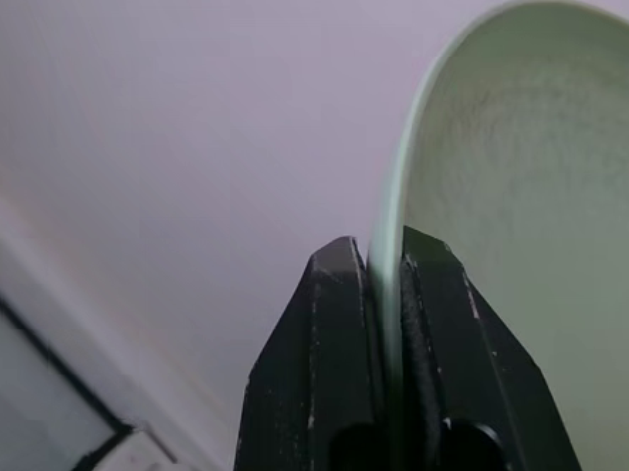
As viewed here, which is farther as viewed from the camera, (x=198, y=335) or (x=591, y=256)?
(x=198, y=335)

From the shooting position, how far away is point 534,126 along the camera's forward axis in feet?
0.50

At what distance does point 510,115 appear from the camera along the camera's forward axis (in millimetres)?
146

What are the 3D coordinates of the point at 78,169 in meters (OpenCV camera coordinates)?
(-0.379, -0.107, 0.896)

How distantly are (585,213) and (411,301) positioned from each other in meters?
0.11

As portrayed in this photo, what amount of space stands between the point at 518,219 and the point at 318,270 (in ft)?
0.27

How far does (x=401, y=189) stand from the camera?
84 mm

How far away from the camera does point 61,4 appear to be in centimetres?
83.6

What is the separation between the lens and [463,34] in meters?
0.12

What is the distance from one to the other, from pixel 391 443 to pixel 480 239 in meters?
0.07

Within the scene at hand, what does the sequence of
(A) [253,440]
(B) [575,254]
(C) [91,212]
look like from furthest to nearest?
1. (C) [91,212]
2. (B) [575,254]
3. (A) [253,440]

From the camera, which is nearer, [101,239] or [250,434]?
[250,434]

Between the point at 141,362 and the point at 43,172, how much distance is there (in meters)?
0.36

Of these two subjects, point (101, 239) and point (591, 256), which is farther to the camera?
point (101, 239)

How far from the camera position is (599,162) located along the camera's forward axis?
167 mm

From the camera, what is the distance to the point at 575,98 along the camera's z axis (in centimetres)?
16.1

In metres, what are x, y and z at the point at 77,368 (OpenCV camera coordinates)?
(-0.420, 0.235, 0.997)

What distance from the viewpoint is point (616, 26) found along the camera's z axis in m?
0.16

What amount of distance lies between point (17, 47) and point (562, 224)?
37.28 inches

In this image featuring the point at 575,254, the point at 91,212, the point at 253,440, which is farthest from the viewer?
the point at 91,212

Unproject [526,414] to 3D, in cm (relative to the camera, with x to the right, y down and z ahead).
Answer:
(2.3, 2.0, 6.2)

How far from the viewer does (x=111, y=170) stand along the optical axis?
2.888ft

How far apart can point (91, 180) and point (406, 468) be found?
2.994ft
